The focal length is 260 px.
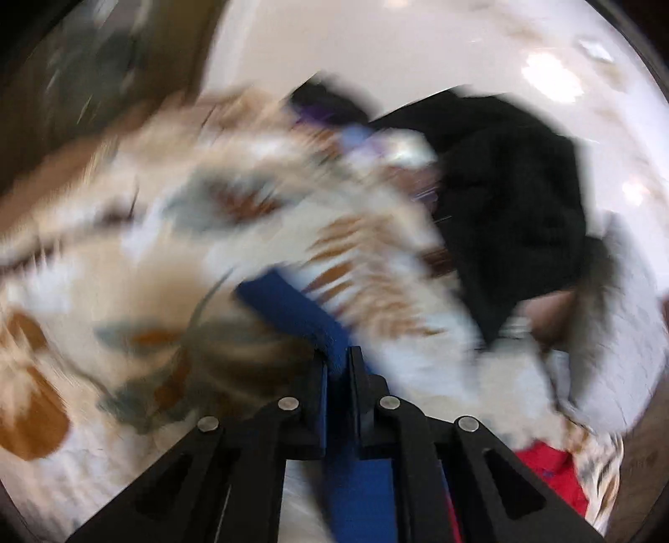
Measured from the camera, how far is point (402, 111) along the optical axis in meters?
0.43

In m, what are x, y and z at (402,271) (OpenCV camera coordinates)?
(0.078, -0.018, 0.281)

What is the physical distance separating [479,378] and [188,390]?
28.3 centimetres

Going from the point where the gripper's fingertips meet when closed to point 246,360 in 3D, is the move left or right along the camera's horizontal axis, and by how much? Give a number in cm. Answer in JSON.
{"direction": "left", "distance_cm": 5.8}

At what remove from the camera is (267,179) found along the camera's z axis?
281 mm

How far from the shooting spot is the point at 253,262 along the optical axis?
209 mm

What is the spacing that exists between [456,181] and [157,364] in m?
0.42

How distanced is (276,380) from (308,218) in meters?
0.17

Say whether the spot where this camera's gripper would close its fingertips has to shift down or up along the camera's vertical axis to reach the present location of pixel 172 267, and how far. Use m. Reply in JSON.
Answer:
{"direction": "up", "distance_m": 0.051}

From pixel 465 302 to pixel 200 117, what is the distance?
17.66 inches

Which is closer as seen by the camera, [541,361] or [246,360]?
[246,360]

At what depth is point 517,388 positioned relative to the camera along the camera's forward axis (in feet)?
0.85

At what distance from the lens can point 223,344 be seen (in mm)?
160

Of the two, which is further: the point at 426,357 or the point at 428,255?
the point at 428,255

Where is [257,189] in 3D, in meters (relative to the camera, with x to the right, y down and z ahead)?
(-0.087, -0.112, 0.268)

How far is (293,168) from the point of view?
0.966ft

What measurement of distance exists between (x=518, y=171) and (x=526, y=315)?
0.25m

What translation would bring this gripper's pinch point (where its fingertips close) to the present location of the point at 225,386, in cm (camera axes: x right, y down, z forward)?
(-6.9, 2.8, 1.3)

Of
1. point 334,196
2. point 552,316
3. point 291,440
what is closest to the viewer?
point 291,440

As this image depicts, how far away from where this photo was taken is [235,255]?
207 millimetres

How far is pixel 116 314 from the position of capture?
0.14 m

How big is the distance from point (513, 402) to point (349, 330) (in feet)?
0.80

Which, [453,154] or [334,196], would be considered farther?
[453,154]

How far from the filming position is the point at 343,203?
0.28m

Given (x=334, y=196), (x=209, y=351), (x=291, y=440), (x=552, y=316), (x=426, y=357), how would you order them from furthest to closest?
(x=552, y=316)
(x=334, y=196)
(x=426, y=357)
(x=209, y=351)
(x=291, y=440)

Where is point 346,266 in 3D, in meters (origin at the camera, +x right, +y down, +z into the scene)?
(0.013, -0.020, 0.247)

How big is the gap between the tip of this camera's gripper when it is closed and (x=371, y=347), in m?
0.09
